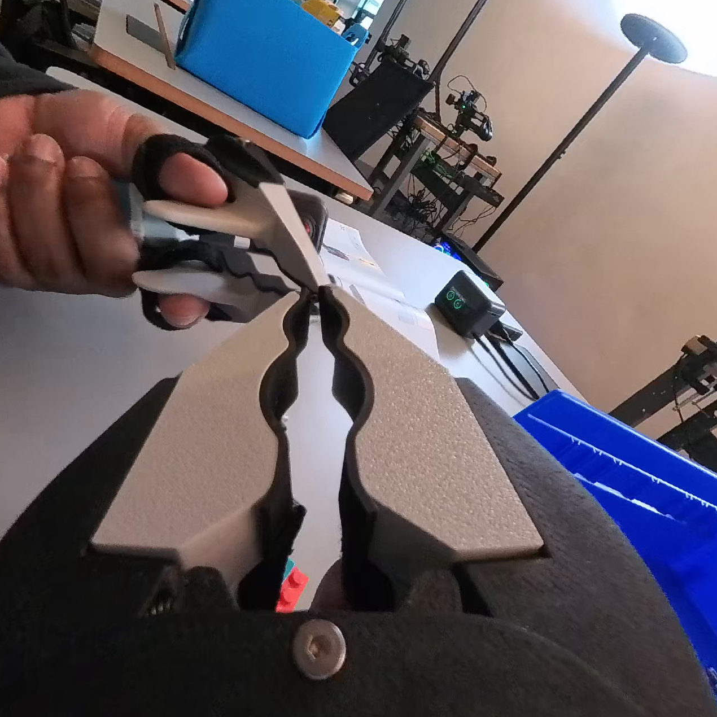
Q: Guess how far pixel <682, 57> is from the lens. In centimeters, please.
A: The estimated depth of pixel <682, 57> from the camera is 245.9 cm.
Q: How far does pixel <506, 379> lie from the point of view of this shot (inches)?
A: The depth of pixel <506, 379> is 23.4 in.
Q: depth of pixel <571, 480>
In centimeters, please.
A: The camera is separated from pixel <571, 480> by 8.1 cm.
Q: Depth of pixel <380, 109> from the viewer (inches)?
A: The distance between the lens and pixel <380, 109> is 59.6 in.
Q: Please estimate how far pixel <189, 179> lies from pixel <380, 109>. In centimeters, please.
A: A straight line from pixel <189, 179> to pixel <380, 109> would be 156.5 cm long.
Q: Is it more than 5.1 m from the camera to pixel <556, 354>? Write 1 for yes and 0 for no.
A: 0
